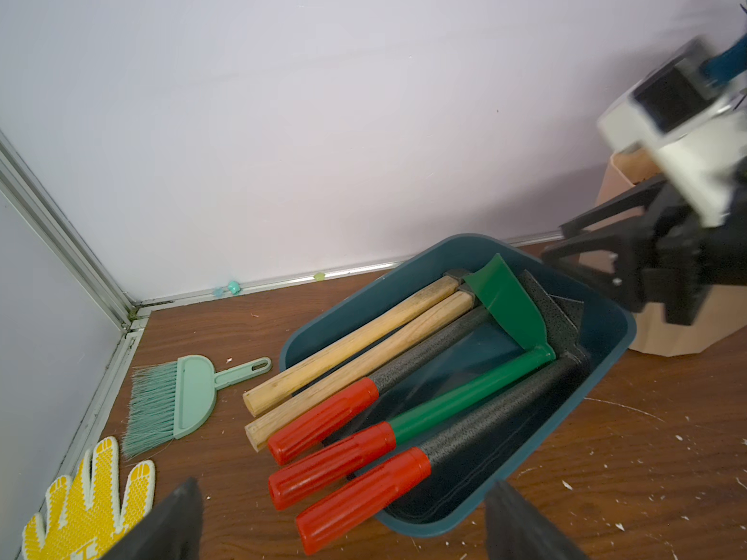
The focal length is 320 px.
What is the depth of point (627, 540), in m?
0.277
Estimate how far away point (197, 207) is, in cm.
49.8
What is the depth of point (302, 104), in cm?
42.1
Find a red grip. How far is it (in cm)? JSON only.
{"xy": [391, 479], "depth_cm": 23.8}
